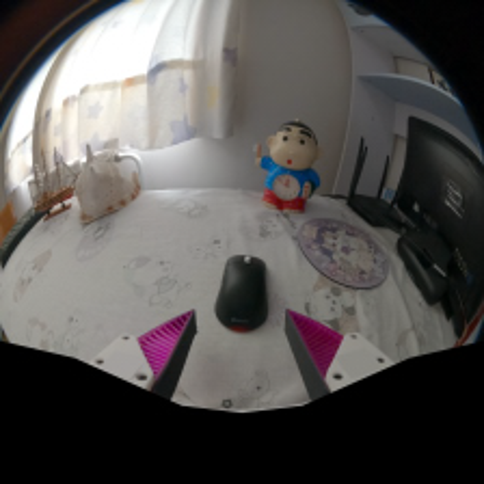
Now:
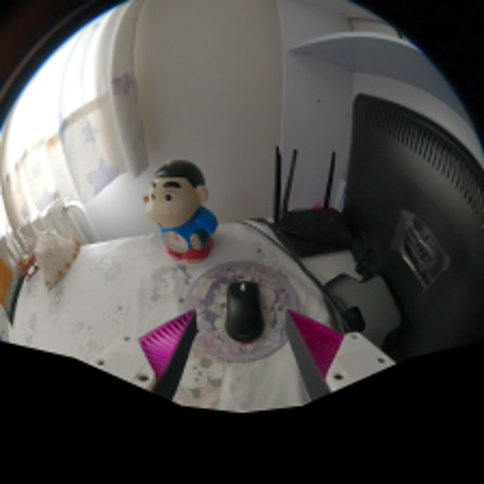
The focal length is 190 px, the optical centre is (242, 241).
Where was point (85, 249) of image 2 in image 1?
[147, 193]
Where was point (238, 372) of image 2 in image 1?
[365, 298]
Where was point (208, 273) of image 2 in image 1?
[310, 222]
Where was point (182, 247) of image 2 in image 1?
[287, 195]
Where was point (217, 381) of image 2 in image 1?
[351, 307]
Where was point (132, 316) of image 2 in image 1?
[238, 248]
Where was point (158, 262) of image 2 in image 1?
[258, 208]
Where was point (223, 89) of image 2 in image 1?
[306, 91]
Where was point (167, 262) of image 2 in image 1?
[267, 209]
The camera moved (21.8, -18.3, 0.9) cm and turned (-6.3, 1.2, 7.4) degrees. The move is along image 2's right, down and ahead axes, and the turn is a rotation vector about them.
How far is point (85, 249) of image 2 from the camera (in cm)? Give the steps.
In image 1: (147, 193)
Lens distortion: too large to triangulate
Depth by eye ~ 46.2 cm
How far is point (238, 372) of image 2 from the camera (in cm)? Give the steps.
In image 1: (365, 298)
Lens distortion: too large to triangulate
Depth by eye ~ 26.4 cm
